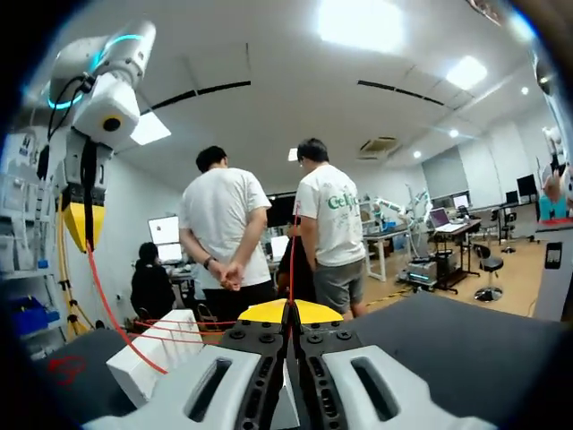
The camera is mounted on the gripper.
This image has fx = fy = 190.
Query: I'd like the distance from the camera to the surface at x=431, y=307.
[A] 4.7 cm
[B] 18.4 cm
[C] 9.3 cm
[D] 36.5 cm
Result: D
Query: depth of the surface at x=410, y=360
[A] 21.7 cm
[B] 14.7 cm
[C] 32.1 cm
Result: A
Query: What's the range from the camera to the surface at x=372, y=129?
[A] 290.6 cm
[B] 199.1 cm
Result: A
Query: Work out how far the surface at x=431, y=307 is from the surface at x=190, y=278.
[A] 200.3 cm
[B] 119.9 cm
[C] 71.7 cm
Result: A
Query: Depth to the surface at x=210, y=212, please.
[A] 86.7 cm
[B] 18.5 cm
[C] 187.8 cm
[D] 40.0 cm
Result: A
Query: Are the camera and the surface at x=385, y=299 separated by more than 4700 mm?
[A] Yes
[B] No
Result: B
